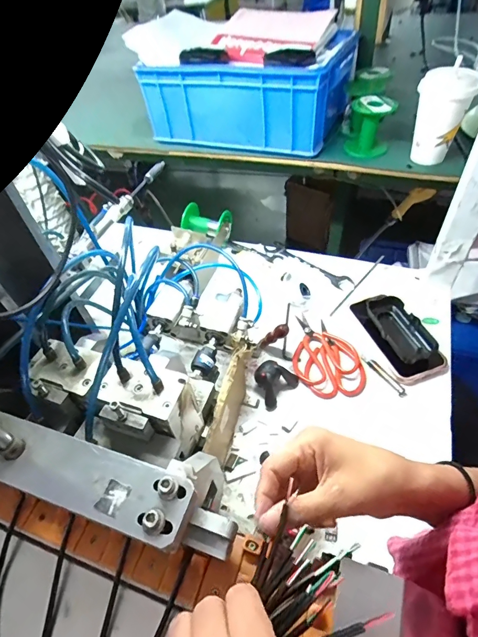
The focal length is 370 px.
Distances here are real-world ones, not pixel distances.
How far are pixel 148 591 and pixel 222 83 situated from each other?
0.65 m

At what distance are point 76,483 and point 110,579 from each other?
0.10 m

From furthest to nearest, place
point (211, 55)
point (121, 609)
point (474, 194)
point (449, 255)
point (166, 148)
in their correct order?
point (166, 148) > point (211, 55) > point (449, 255) > point (474, 194) > point (121, 609)

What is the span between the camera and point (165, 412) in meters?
0.29

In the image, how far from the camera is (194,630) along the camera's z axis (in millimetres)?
188

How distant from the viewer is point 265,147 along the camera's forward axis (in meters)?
0.62

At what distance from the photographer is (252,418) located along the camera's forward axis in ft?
1.57

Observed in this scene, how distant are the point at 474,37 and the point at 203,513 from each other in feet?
3.51

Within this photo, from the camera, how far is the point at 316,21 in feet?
2.12

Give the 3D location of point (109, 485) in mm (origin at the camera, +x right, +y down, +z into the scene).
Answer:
(-82, 105, 235)

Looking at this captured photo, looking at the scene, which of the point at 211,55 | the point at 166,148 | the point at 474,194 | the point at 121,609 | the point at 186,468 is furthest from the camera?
the point at 166,148

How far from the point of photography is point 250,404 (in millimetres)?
494

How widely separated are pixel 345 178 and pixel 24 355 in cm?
56.6

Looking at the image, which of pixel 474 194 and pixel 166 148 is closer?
pixel 474 194

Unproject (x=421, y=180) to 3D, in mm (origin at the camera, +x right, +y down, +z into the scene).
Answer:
(291, -221, 594)

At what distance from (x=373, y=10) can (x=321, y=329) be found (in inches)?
22.78

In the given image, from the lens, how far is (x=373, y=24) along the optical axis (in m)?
0.67

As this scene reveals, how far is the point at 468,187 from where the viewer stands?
46.6cm

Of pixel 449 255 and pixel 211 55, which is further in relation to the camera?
pixel 211 55

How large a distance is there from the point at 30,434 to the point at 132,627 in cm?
15.2

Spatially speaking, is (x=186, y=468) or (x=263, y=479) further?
(x=263, y=479)

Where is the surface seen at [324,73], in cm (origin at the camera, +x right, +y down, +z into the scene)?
(12.3, -35.4, 53.5)

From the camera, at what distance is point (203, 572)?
0.26 metres
